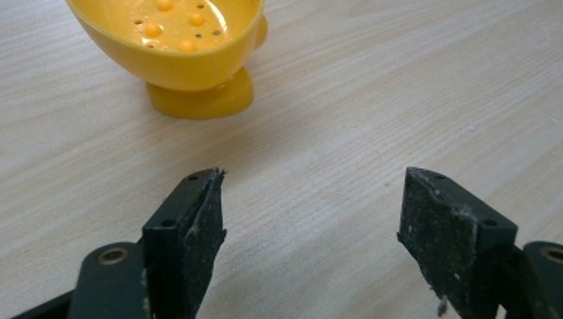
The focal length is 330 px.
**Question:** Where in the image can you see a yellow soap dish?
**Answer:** (181, 38)

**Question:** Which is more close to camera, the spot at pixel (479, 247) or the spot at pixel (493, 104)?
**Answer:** spot at pixel (479, 247)

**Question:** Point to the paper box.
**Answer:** not in view

